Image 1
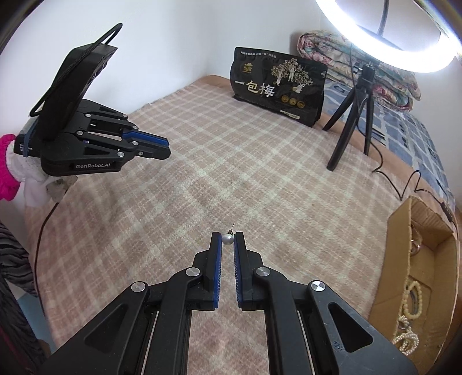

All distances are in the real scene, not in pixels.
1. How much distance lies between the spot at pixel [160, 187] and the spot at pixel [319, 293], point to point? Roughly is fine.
Straight line: 24 cm.
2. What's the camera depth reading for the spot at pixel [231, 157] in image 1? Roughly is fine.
28 cm from the camera.
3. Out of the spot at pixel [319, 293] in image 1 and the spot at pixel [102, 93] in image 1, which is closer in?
I'd say the spot at pixel [319, 293] in image 1.
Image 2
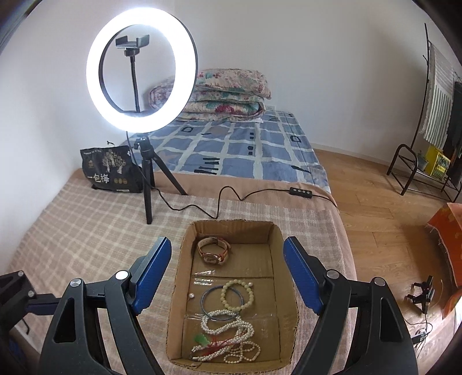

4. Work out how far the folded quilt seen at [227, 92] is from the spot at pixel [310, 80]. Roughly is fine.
roughly 77 cm
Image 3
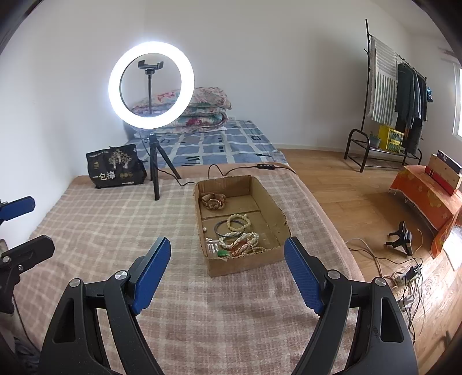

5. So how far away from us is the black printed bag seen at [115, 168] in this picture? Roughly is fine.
I'd say 55 cm.
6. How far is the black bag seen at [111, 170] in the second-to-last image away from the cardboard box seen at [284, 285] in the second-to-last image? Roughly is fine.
That's roughly 53 cm.
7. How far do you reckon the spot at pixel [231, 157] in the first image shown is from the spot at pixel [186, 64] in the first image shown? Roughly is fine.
Just about 41 cm.
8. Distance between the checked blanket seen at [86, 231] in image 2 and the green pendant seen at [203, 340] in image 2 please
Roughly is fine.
It's about 40 cm.
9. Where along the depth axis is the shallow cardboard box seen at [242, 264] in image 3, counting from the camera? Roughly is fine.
That's 29 cm.
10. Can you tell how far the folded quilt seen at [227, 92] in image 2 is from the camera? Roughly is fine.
Roughly 90 cm from the viewpoint.
